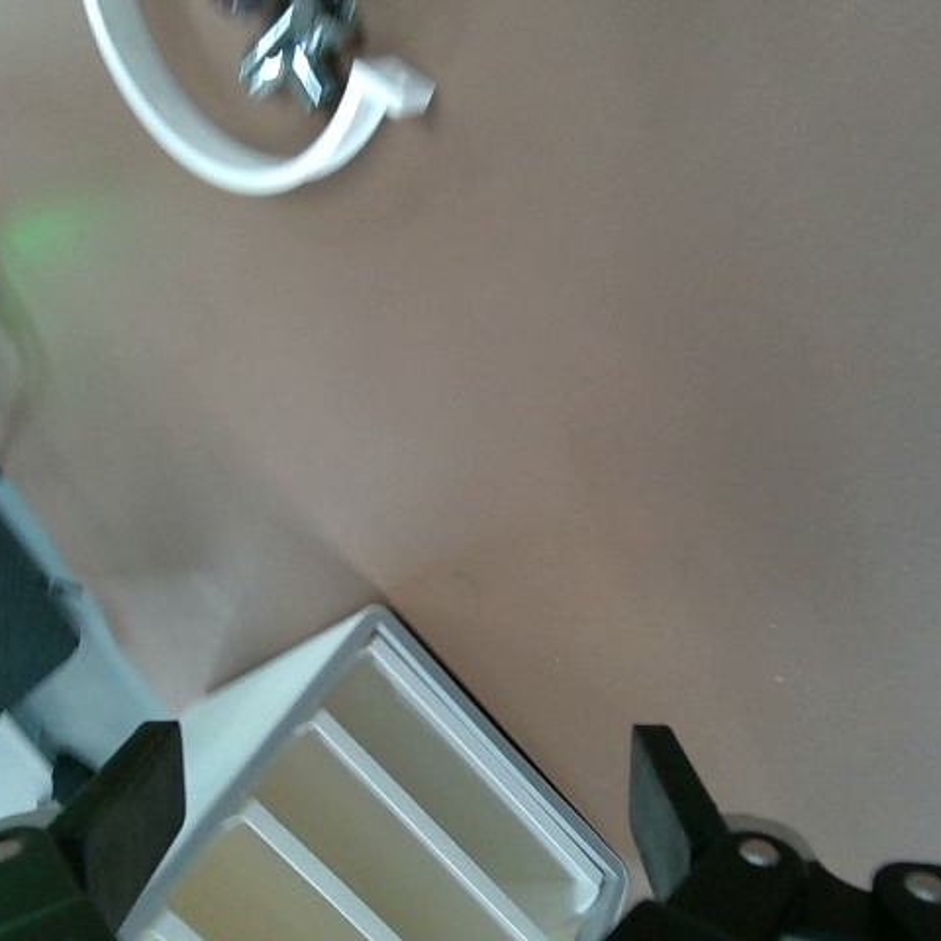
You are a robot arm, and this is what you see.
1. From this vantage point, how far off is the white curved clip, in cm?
29.8 cm
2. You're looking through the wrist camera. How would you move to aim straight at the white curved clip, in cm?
left 1.8 cm, then up 20.4 cm
